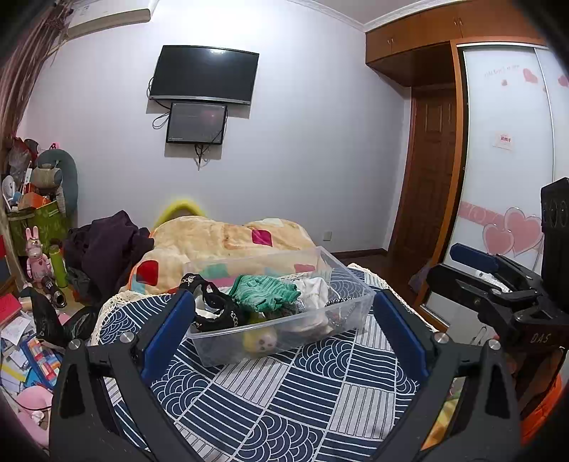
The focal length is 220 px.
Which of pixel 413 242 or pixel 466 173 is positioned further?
pixel 413 242

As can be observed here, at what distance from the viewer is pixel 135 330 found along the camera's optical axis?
0.256 metres

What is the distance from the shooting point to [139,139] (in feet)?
3.857

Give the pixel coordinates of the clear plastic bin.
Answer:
(281, 313)

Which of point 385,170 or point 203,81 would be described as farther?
point 385,170

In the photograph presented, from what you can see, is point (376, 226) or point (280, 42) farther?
point (376, 226)

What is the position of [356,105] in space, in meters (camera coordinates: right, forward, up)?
(0.673, 1.727, 1.167)

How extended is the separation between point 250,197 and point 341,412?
1582 millimetres

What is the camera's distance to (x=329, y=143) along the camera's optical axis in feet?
5.766

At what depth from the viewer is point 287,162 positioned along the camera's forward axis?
1675 mm

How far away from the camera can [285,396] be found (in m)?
0.202

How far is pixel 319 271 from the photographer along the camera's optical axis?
1.399ft

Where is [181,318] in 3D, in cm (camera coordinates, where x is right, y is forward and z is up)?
(-5.0, 9.1, -4.3)

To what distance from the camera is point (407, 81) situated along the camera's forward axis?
168.6cm

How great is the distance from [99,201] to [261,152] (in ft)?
4.298

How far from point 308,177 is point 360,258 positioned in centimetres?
110.4

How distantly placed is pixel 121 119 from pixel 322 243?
6.673ft

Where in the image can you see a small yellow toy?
[261, 341]

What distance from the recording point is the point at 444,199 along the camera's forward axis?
165.9cm
